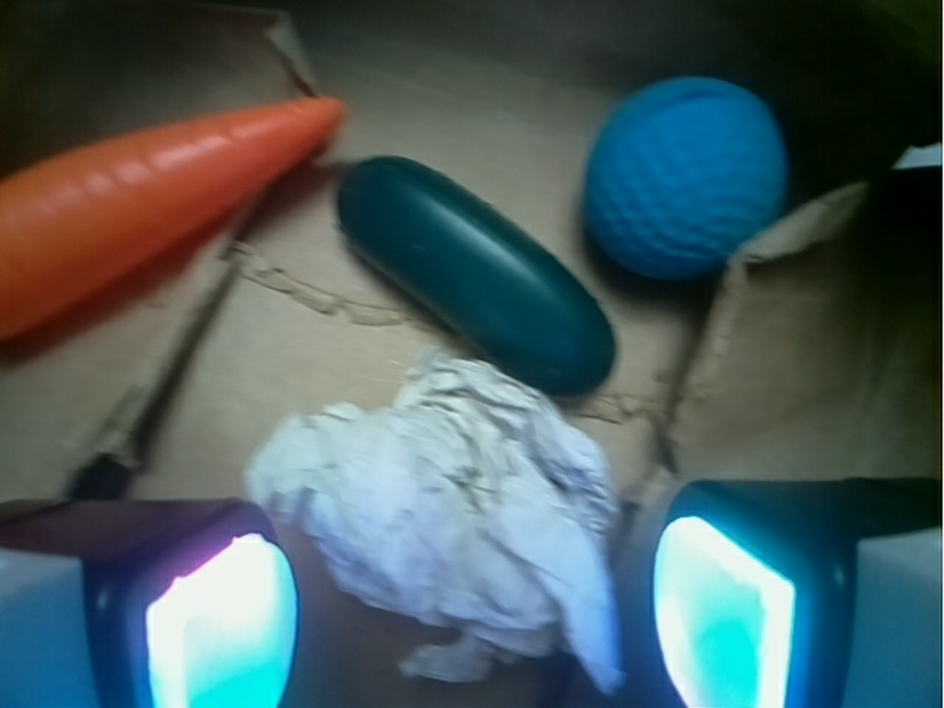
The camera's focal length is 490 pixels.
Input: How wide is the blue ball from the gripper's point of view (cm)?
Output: 3.9cm
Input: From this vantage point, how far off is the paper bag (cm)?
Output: 10.8cm
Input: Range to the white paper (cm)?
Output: 7.3cm
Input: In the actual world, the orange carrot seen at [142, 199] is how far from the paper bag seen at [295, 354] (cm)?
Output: 4.3cm
